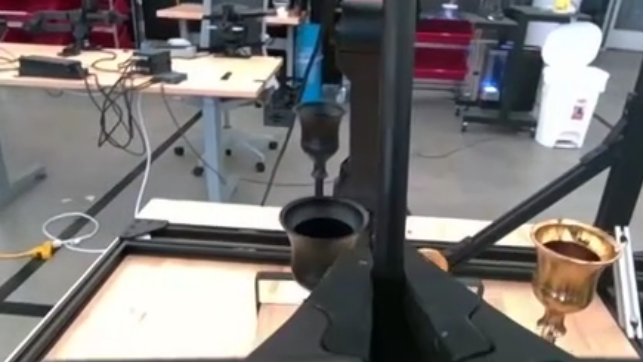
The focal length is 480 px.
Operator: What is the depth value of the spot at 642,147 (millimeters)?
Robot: About 624 millimeters
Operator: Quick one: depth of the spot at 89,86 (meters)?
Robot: About 2.046 meters
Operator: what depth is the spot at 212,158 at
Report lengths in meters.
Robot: About 2.669 meters
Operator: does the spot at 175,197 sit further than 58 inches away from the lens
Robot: Yep
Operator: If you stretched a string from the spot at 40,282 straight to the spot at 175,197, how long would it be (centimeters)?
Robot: About 92.9 centimeters
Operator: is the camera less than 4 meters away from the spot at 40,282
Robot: Yep
